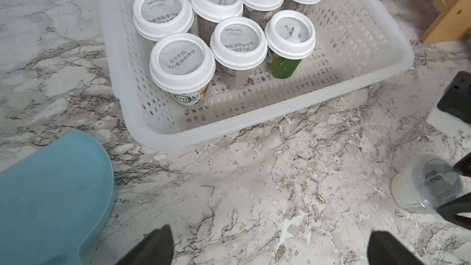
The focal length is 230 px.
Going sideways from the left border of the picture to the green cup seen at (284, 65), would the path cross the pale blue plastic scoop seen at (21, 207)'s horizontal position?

yes

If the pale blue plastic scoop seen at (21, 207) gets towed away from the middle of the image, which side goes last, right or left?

right

